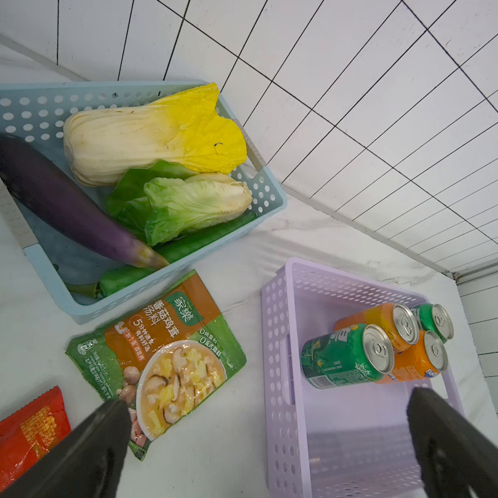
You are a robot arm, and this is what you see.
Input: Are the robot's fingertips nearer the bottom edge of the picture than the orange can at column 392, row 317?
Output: Yes
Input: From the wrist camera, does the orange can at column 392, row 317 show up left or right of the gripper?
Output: Right
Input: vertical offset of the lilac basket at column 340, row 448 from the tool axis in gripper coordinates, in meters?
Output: Down 0.321 m
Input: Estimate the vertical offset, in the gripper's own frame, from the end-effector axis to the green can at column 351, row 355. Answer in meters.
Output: Down 0.163 m
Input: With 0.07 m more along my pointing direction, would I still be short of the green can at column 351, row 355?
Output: Yes
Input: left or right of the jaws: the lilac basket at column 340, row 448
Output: Right
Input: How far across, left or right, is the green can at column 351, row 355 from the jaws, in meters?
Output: Right 0.115 m
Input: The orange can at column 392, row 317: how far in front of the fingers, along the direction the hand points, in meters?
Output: 0.238 m
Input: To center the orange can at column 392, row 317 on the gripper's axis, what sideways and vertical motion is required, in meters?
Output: Right 0.189 m / down 0.159 m
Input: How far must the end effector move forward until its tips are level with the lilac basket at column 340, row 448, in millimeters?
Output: 169 mm
